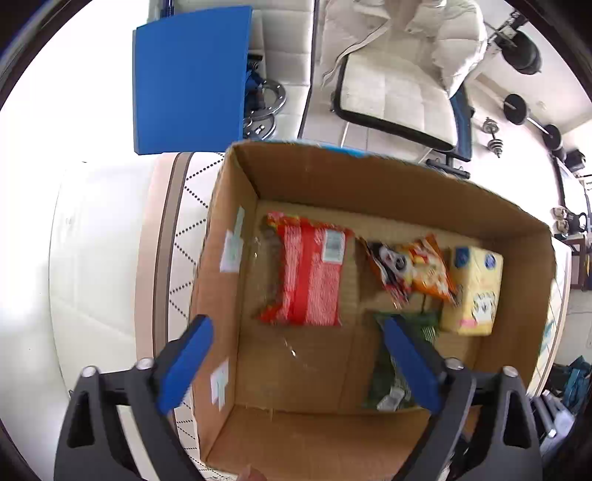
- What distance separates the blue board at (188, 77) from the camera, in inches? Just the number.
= 14.7
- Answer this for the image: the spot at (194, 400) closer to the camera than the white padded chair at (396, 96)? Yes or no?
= yes
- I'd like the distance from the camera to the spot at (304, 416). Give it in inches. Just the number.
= 8.4
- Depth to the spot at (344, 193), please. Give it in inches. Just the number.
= 7.4
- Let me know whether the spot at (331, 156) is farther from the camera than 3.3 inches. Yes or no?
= yes
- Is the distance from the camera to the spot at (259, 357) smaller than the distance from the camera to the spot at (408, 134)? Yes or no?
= yes
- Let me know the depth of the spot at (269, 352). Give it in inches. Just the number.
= 8.8
